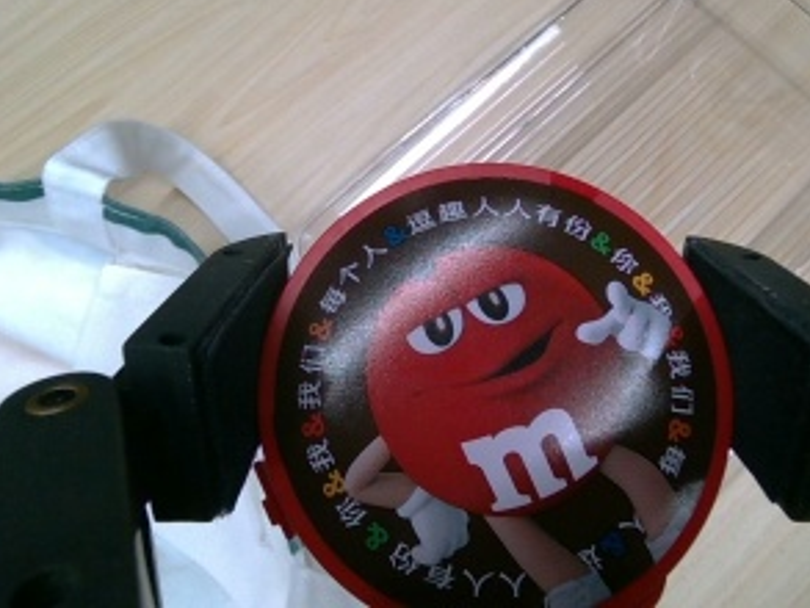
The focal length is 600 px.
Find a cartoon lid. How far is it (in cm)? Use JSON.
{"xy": [496, 374], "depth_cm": 7.1}
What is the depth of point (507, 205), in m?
0.074
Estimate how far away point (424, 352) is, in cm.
7.2
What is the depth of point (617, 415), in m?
0.071
